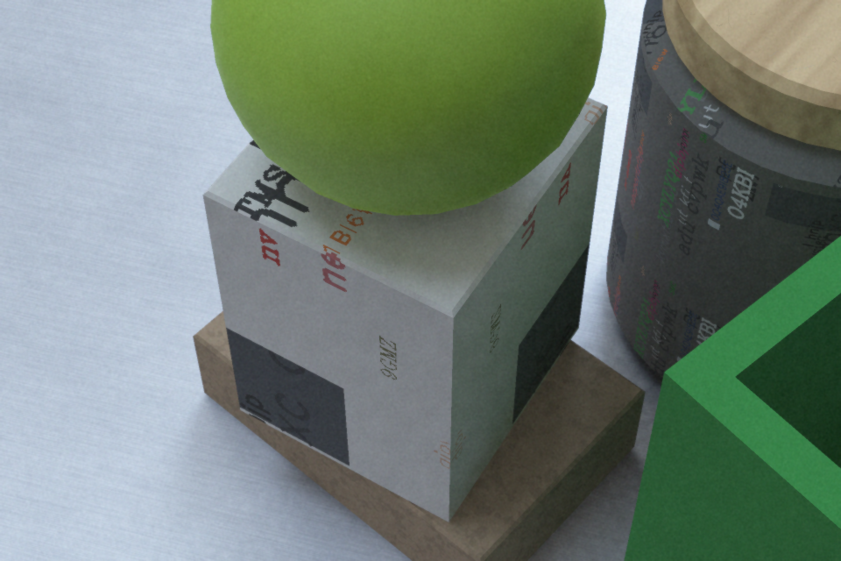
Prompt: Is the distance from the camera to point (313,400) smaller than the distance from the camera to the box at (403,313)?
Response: No

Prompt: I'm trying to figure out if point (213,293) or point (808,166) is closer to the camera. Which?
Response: Point (808,166)

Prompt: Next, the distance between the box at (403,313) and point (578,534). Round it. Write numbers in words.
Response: Eleven centimetres

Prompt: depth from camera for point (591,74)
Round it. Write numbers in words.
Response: Twenty-eight centimetres

